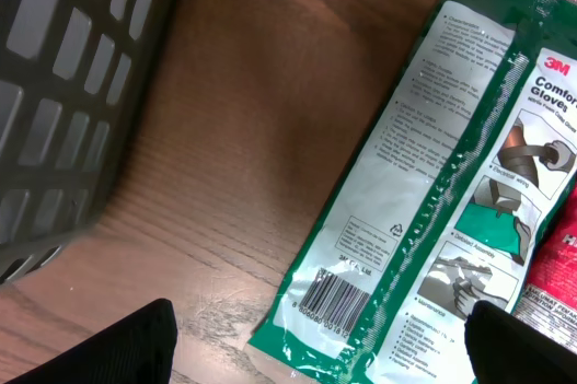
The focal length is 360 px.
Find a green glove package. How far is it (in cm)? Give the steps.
Pixel: (521, 71)
Edge pixels: (360, 145), (538, 241)
Size in the image = √((538 - 360)² + (241 - 145)²) = 202 px
True size ≈ 12.9 cm
Depth = focal length · true size / size in the image = 360 · 12.9 / 202 = 23.0 cm
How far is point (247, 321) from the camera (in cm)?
23.5
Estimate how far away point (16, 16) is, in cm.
11.1
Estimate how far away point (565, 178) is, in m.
0.23
